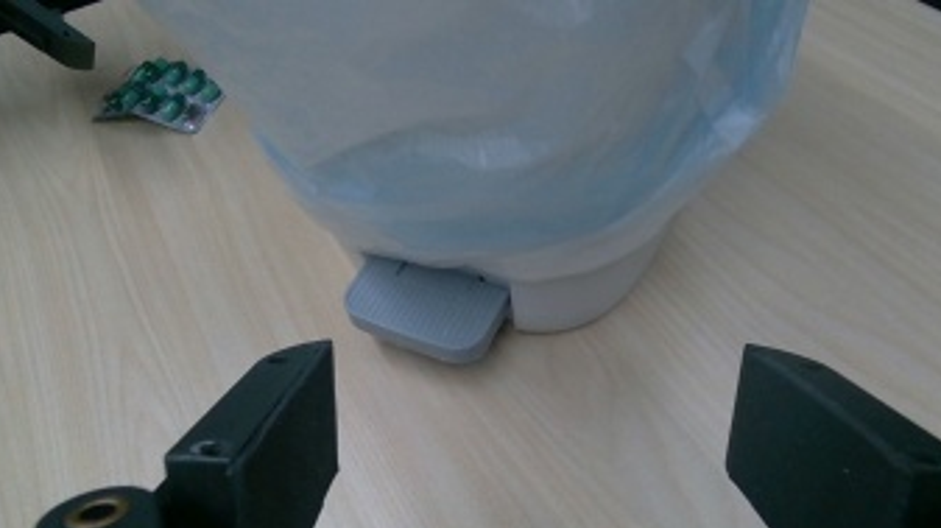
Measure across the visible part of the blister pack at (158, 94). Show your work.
Actual size ≈ 6.3 cm
Edge pixels: (120, 89), (219, 102)
Size in pixels = √((219 − 120)² + (102 − 89)²) = 100 px
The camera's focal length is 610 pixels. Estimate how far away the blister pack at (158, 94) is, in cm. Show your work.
Distance from the camera = focal length × actual size ÷ size in pixels = 610 × 6.3 ÷ 100 = 38.4 cm
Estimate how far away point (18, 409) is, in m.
0.28
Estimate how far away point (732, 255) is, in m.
0.29
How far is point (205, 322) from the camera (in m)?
0.30
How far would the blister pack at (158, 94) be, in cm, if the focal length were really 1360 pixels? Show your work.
Distance from the camera = focal length × actual size ÷ size in pixels = 1360 × 6.3 ÷ 100 = 85.7 cm
